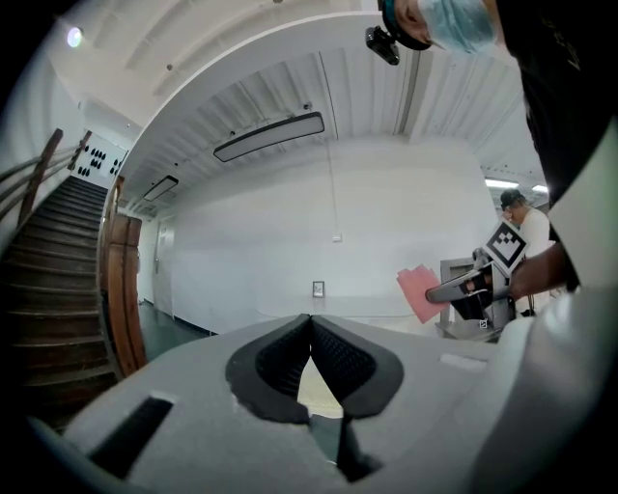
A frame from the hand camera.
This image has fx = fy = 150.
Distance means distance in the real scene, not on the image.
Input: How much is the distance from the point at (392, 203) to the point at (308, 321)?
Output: The distance is about 159 cm.
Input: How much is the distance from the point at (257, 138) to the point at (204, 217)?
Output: The distance is about 163 cm.
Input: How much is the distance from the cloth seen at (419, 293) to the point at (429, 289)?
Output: The distance is about 2 cm.
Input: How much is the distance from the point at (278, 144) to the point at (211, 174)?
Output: The distance is about 134 cm.
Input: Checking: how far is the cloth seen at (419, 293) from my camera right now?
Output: I'd say 23 cm.
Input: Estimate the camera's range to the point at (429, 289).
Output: That's 22 cm.
